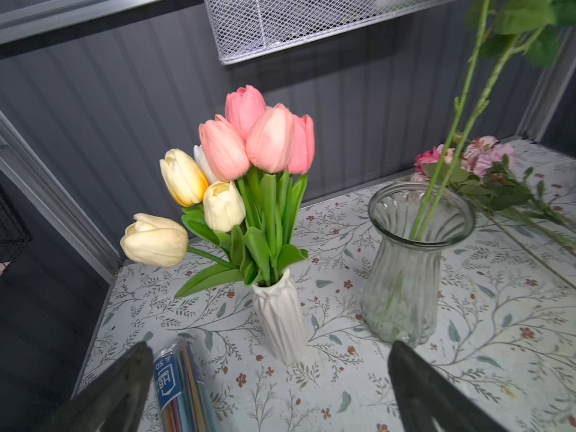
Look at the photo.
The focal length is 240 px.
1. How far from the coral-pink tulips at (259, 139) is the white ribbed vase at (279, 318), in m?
About 0.201 metres apart.
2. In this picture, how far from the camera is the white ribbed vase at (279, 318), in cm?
Roughly 28.5 centimetres.
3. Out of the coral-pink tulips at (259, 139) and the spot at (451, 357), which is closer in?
Looks like the coral-pink tulips at (259, 139).
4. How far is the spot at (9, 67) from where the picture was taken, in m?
I'd estimate 0.351 metres.
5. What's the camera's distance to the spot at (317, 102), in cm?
52.9 centimetres or so.
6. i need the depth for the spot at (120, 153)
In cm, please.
The depth is 46.5 centimetres.
